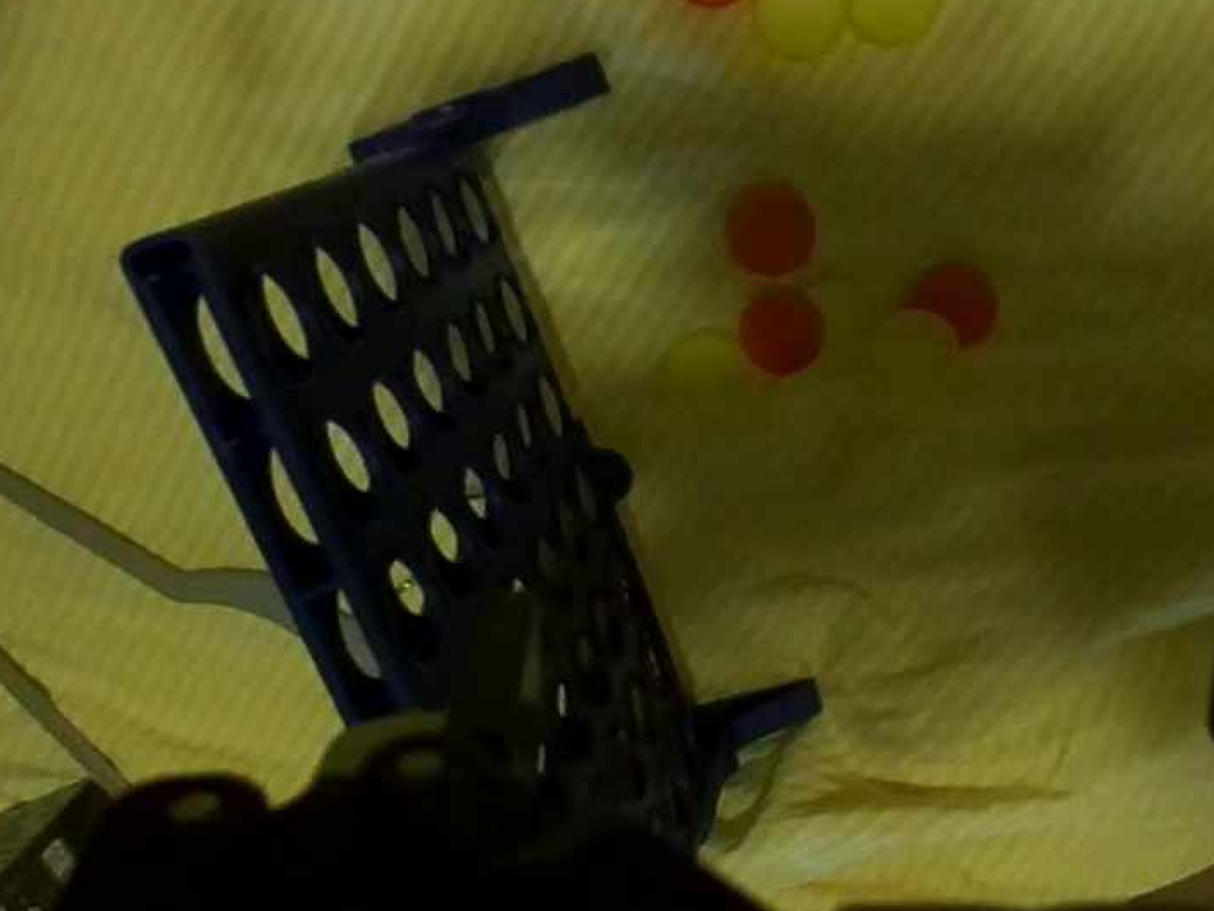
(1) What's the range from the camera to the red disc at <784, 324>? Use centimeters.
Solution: approx. 47.5 centimeters
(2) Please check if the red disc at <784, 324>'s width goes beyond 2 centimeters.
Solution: yes
